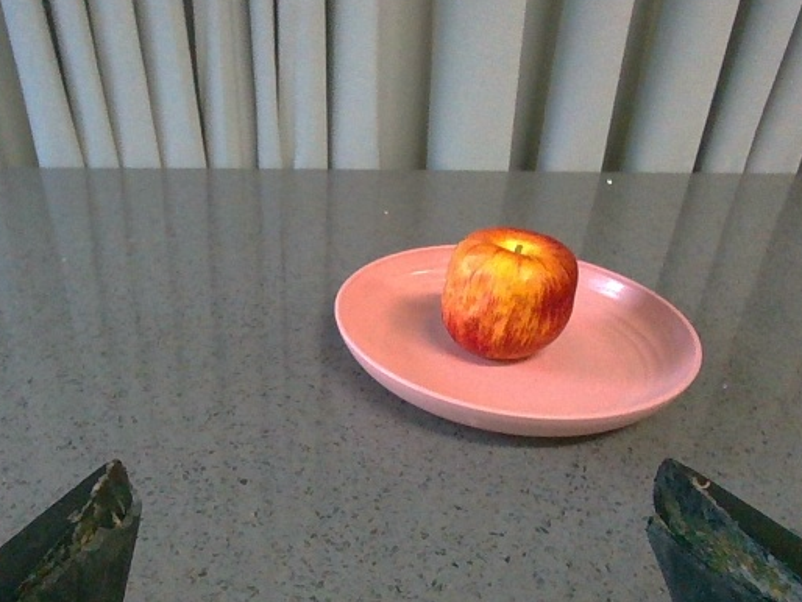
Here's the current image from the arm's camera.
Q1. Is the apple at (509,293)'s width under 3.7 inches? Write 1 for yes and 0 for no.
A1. 1

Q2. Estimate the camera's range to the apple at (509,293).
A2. Close to 30.6 centimetres.

